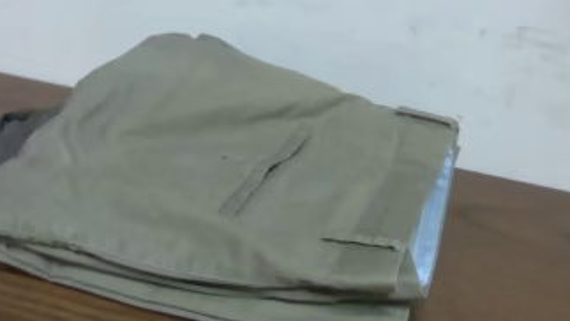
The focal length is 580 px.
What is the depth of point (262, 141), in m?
0.42
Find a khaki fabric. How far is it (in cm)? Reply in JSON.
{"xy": [212, 194], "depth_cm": 36.4}
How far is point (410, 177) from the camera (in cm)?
41.6
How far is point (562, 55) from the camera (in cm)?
53.2
